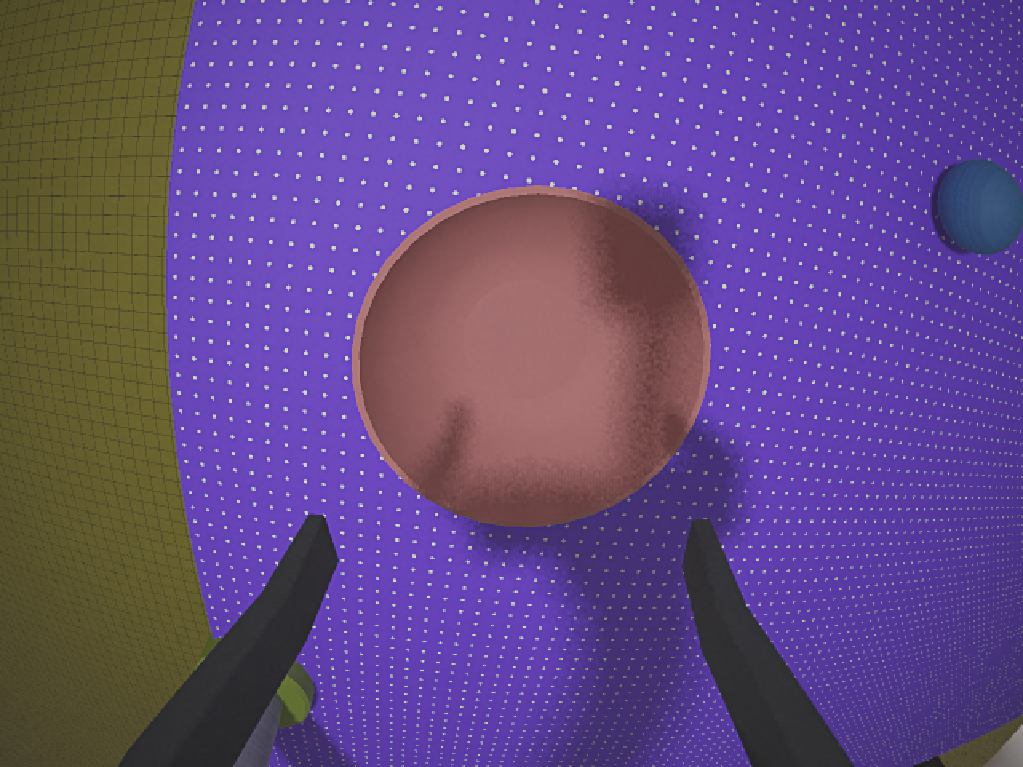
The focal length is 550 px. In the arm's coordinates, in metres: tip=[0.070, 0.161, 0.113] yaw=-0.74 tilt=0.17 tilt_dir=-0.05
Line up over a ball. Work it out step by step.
Ball: pixel (982, 206)
Spot straight below the gripper: (486, 348)
Error right in the image ≈ 0.257 m
Error up in the image ≈ 0.085 m
Image right, in the arm's axes = (cos(yaw), sin(yaw)) = (cos(-0.74), sin(-0.74)) = (0.738, -0.674)
Image up, in the arm's axes = (-sin(yaw), cos(yaw)) = (0.674, 0.738)
Move = error right × image right + error up × image up = 0.257 × (0.738, -0.674) + 0.085 × (0.674, 0.738) = (0.247, -0.110) m
New position = tip + move = (0.070, 0.161) + (0.247, -0.110) = (0.317, 0.051) m
Distance to move = √(0.247² + (-0.110)²) = 0.270 m
Lined up already (within 0.02 m)? 0.270 ≥ 0.02, so no
